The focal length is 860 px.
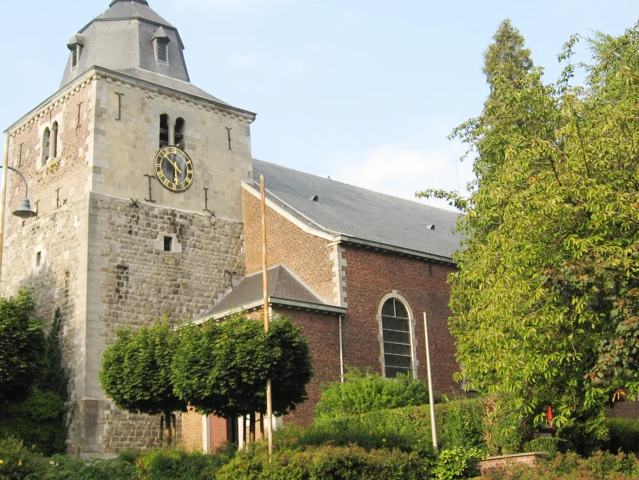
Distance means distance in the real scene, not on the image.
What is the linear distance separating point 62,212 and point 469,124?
1273cm

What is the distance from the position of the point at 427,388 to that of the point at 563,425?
9.48 meters

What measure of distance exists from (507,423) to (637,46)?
849 cm

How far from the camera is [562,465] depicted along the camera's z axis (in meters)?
12.7

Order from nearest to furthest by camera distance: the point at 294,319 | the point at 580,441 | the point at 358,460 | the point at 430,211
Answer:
1. the point at 358,460
2. the point at 580,441
3. the point at 294,319
4. the point at 430,211

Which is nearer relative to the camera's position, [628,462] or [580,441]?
[628,462]

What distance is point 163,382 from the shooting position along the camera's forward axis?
19902 mm

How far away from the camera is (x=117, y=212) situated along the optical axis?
25.6 metres

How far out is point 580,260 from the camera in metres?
12.6

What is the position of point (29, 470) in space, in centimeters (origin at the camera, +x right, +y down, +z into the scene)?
(-433, 343, 1288)

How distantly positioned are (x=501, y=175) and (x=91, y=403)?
13.9 meters

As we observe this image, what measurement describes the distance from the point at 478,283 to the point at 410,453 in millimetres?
3739

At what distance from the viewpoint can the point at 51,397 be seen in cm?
2396

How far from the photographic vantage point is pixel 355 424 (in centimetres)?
1999

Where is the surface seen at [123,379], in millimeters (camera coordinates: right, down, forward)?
(-4688, 3319, 20582)

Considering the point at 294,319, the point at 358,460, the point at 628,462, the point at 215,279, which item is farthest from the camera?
the point at 215,279

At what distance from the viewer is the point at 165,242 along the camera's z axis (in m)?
26.7

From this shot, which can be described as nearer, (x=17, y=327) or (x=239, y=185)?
(x=17, y=327)

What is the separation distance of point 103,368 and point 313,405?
5.67 meters

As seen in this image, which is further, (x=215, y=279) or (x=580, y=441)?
(x=215, y=279)

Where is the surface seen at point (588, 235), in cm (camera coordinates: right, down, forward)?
(414, -8, 1322)

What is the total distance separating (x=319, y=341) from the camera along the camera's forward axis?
23.9 meters

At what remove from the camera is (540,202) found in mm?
13157
